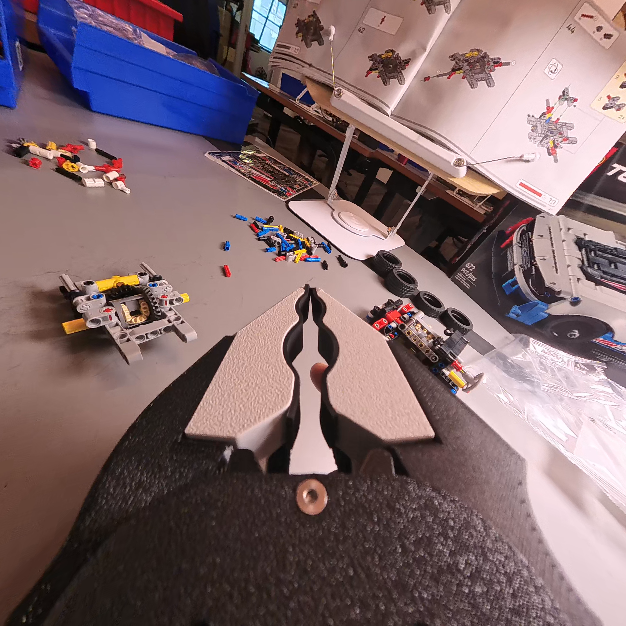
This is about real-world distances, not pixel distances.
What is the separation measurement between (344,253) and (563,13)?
35.5cm

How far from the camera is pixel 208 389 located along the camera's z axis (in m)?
0.076

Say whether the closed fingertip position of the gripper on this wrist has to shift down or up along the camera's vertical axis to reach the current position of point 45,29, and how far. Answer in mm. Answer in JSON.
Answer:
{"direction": "up", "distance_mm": 437}

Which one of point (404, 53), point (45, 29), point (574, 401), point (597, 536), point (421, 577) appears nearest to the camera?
point (421, 577)

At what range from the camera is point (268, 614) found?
0.037 metres

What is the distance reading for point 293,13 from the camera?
0.398m

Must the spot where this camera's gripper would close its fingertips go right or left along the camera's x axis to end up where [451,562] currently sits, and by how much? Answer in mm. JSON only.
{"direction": "right", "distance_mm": 22}

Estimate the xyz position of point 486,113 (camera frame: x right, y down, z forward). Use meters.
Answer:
(0.214, -0.246, 0.324)

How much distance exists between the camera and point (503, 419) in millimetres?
274

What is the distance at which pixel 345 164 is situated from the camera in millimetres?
1749

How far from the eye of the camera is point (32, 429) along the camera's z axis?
0.128 meters

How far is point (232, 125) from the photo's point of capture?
537 millimetres

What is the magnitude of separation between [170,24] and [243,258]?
2.562 ft

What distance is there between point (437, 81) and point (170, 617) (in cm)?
48.0

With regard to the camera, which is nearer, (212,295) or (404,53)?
(212,295)

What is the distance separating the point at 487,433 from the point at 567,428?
30.1cm

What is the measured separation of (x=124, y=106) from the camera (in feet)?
1.366

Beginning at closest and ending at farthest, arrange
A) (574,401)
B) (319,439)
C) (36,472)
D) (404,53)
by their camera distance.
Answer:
1. (36,472)
2. (319,439)
3. (574,401)
4. (404,53)

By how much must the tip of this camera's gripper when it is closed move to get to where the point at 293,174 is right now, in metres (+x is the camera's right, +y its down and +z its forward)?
(-0.044, -0.294, 0.431)

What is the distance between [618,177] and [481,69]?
21.9 centimetres

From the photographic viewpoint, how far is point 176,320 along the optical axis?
17.9cm

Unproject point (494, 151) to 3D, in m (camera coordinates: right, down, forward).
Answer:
(0.231, -0.205, 0.333)

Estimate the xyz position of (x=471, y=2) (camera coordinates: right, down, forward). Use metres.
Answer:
(0.191, -0.375, 0.317)

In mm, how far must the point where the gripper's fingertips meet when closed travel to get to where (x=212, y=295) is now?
124

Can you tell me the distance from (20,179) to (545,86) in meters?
0.571

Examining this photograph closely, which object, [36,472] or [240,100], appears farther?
[240,100]

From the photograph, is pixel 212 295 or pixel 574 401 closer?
pixel 212 295
